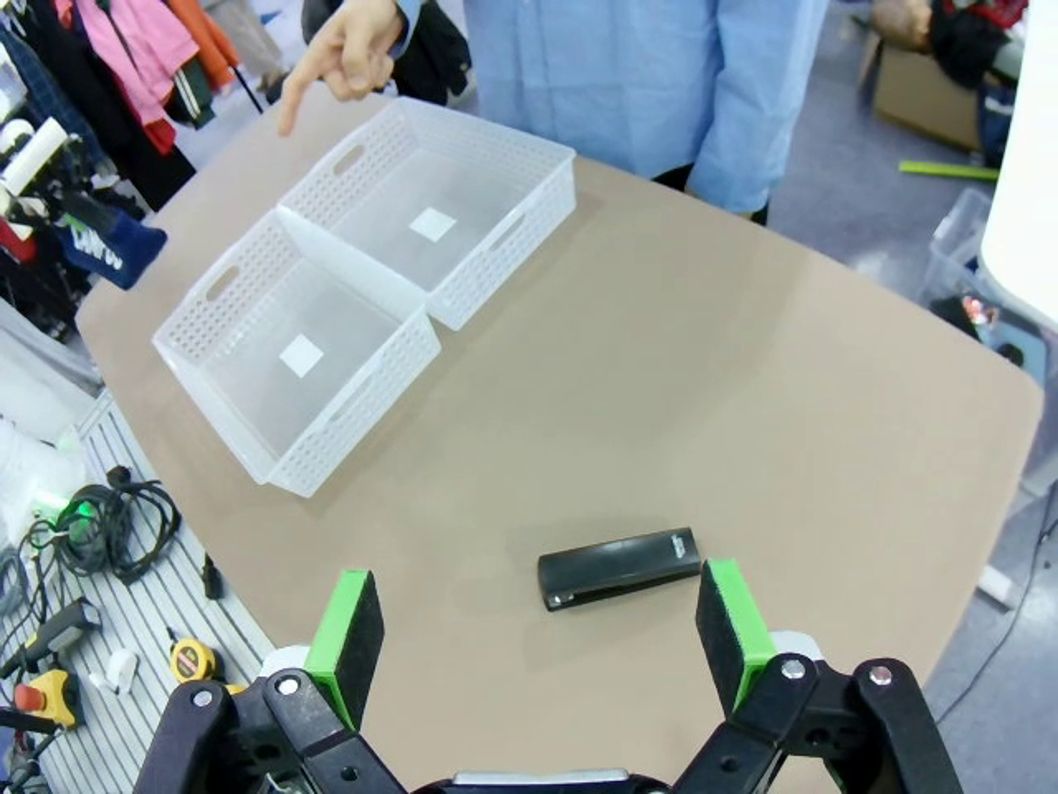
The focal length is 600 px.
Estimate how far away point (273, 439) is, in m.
0.575
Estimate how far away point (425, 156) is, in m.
0.717
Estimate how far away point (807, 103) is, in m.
1.915
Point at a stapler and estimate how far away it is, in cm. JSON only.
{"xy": [620, 569], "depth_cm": 40.1}
